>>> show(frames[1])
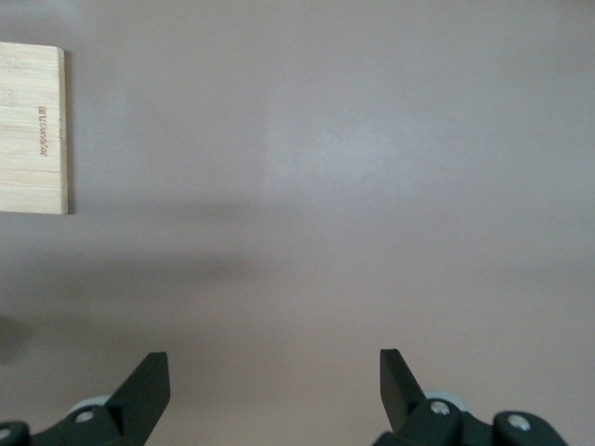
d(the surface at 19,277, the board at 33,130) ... 22.9 cm
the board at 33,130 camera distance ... 51.3 cm
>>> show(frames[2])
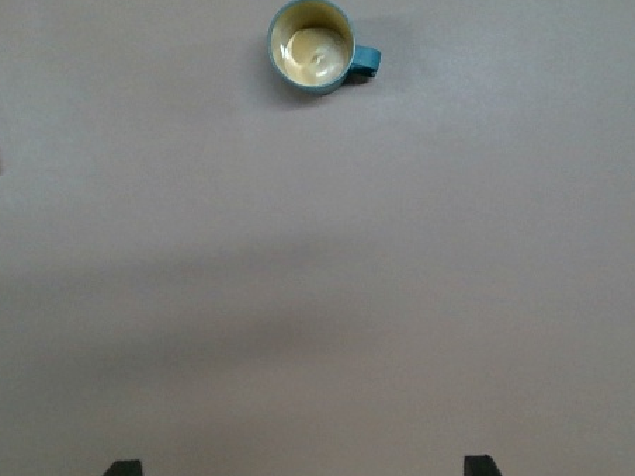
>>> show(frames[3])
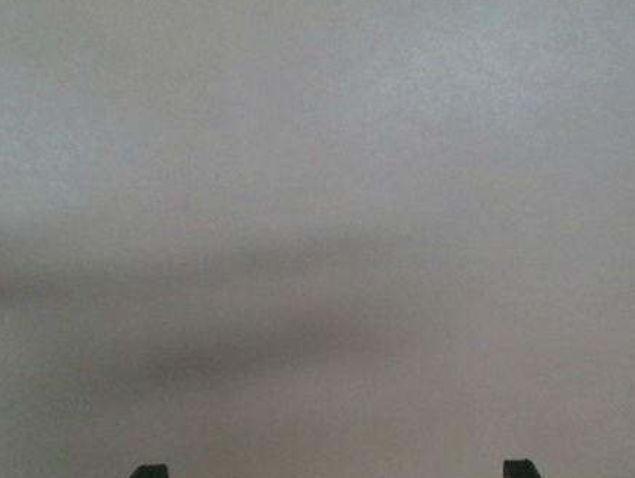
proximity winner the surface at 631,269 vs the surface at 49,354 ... the surface at 631,269
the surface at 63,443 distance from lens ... 70.5 cm
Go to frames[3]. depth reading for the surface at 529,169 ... 58.7 cm
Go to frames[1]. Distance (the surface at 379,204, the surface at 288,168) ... 15.3 cm
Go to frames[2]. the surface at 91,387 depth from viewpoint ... 69.1 cm
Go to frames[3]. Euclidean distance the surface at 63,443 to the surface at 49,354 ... 11.4 cm
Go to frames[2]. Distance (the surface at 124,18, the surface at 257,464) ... 55.6 cm
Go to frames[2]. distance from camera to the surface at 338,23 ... 55.7 cm
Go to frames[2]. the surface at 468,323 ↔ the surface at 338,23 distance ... 36.9 cm
